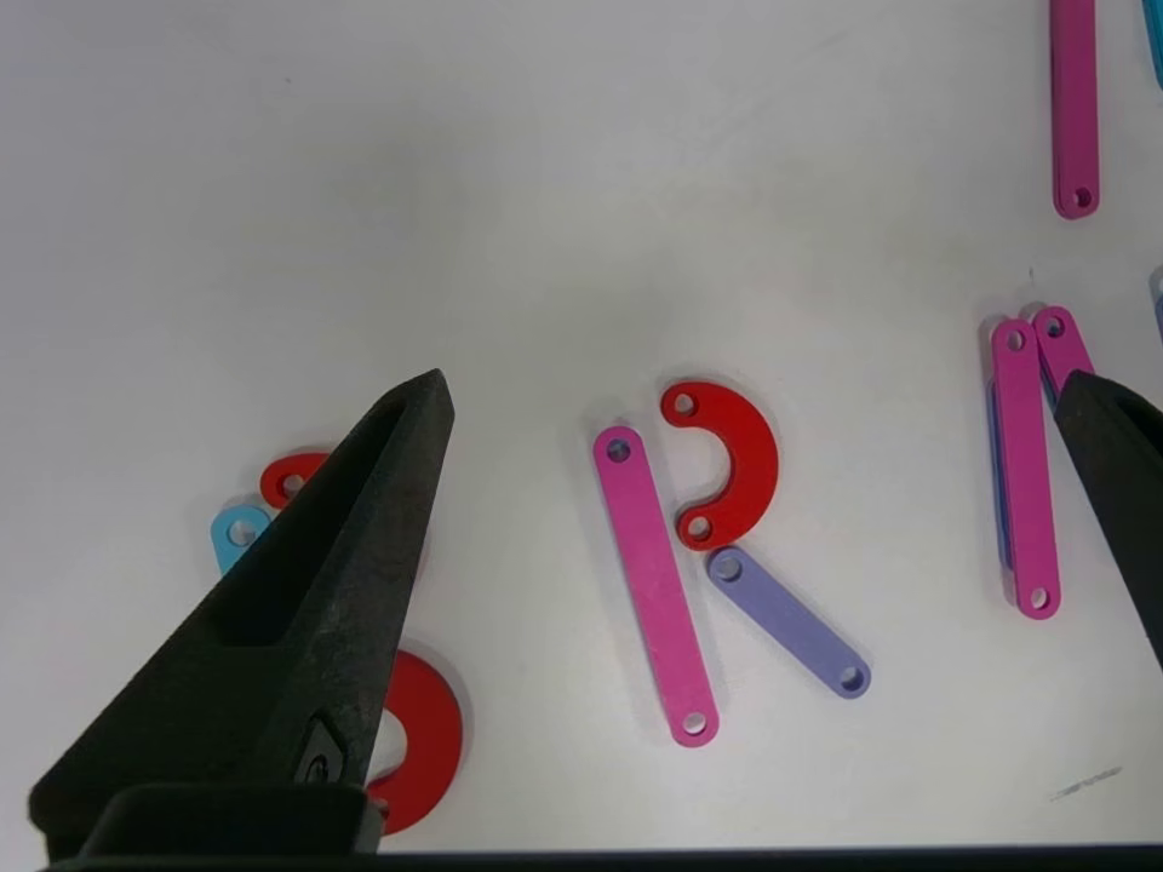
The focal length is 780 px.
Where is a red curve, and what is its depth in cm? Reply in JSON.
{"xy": [755, 464], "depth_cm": 32.0}
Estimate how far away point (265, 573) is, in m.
0.083
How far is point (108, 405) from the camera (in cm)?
28.5
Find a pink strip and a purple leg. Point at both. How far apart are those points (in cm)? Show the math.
Pink strip: at (657, 585), depth ≈ 30.7 cm
Purple leg: at (790, 621), depth ≈ 32.4 cm
Gap in the image plane ≈ 5.7 cm
Depth gap = 32.4 - 30.7 = 1.7 cm
Total distance = √(gap in the image plane² + depth gap²) = √(5.7² + 1.7²) = 5.9 cm
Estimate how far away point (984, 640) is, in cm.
34.4
